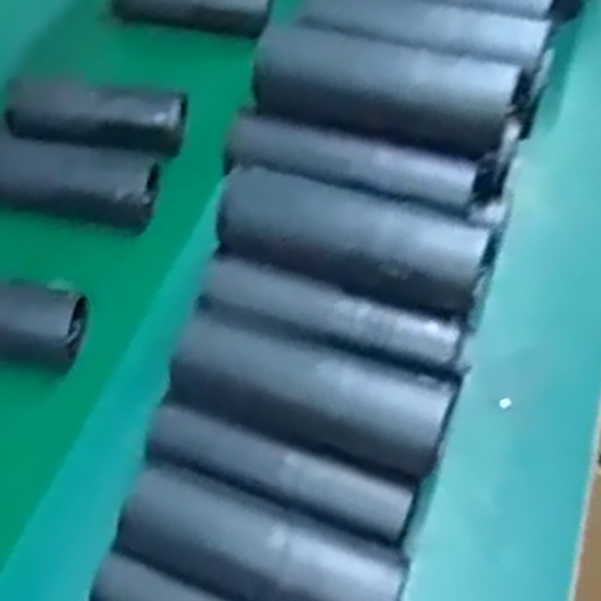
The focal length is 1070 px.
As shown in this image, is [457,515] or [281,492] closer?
[281,492]

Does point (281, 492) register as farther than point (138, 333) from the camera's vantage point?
No

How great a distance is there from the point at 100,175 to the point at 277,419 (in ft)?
1.139

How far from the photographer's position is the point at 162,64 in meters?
1.107

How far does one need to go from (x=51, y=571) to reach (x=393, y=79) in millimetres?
391

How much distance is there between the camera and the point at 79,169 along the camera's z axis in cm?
89.0

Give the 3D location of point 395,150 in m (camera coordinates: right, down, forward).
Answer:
(0.059, -0.093, 0.667)

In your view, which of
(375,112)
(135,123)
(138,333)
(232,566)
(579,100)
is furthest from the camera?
(579,100)

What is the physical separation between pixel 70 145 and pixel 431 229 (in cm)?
41.1

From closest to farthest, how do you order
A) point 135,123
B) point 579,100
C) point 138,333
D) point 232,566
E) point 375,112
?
point 232,566, point 375,112, point 138,333, point 135,123, point 579,100

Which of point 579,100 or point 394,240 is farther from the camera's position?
point 579,100

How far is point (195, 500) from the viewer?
0.620 meters

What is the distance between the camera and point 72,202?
2.903 feet

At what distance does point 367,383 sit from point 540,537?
188 mm

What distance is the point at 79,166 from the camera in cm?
89.2

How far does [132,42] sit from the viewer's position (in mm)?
1108

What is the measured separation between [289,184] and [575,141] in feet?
1.403

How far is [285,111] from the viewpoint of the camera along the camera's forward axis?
0.686 meters

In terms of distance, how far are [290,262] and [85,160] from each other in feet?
1.055

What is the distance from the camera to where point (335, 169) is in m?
0.683

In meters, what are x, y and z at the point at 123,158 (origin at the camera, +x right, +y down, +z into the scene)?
(-0.152, -0.122, 0.905)

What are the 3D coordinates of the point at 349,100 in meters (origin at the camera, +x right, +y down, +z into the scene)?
(0.031, -0.126, 0.672)

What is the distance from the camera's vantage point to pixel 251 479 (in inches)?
24.76
